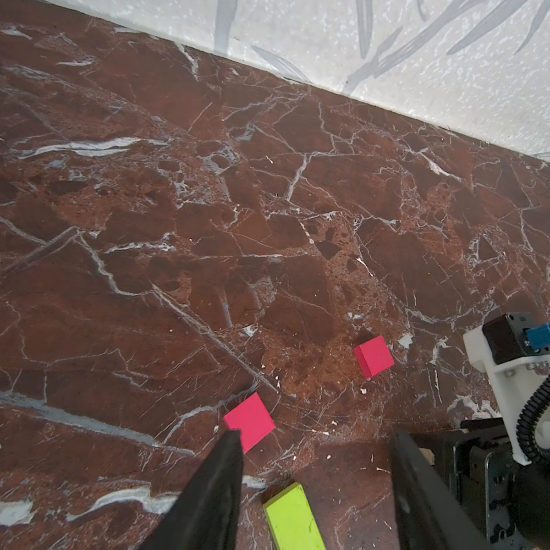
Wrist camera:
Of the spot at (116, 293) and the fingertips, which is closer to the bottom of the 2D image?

The fingertips are nearer the bottom of the 2D image than the spot at (116, 293).

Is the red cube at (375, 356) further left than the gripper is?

No.

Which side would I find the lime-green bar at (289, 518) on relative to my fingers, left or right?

To line up with the lime-green bar at (289, 518), the gripper must shift left.

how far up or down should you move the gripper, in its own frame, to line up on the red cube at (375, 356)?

The up/down offset of the red cube at (375, 356) from the tool axis, in the end effector's frame, is 11.8 centimeters down.

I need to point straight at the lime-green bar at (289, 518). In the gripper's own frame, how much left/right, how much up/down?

The alignment correction needed for the lime-green bar at (289, 518) in the gripper's frame is 2.0 centimeters left and 16.4 centimeters down.

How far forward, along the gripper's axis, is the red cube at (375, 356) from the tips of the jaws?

The forward offset of the red cube at (375, 356) from the gripper's fingertips along the gripper's pointing direction is 17.8 centimeters.

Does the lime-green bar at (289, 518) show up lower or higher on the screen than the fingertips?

The lime-green bar at (289, 518) is lower in the frame.

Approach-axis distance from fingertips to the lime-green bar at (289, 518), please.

For the fingertips to be even with the lime-green bar at (289, 518), the arm must advance 6.6 centimeters.

